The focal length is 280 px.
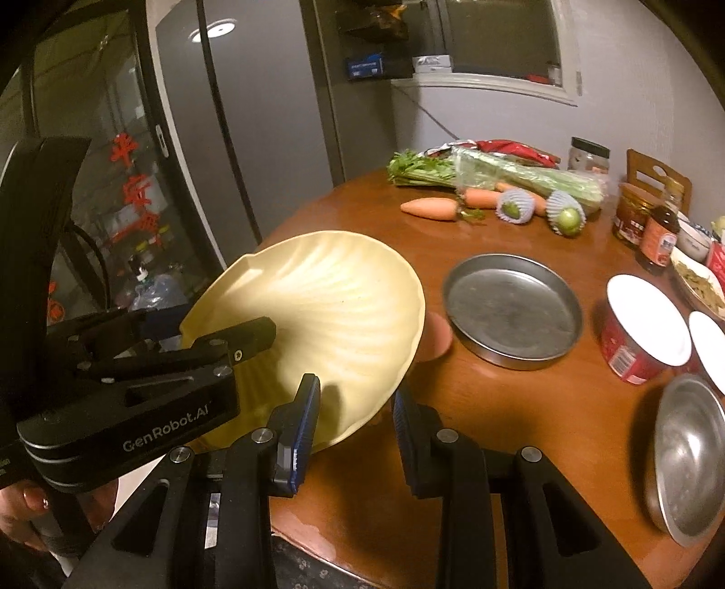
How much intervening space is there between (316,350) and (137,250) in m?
1.60

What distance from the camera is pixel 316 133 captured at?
0.77 m

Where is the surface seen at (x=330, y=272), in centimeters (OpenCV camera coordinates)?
(-1.9, -2.5, 18.6)

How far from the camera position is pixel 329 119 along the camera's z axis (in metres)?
0.76

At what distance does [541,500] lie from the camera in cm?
4.6

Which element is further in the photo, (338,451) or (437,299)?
(437,299)

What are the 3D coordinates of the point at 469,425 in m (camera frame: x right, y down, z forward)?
(0.076, 0.079, 0.168)

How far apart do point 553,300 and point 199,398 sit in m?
0.29

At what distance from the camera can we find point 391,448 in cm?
16.6

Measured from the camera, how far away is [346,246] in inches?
7.27

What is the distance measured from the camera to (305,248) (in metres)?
0.19

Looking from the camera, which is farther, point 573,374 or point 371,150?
point 371,150

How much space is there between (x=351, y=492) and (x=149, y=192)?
1675mm

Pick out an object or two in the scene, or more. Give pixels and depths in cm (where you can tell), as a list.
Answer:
- steel bowl (691,458)
- flat metal pan (512,311): 23.4 cm

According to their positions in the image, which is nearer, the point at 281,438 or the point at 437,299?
the point at 281,438

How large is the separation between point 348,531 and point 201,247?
1780 mm

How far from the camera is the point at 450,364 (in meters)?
0.21

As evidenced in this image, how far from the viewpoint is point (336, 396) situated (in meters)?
0.14
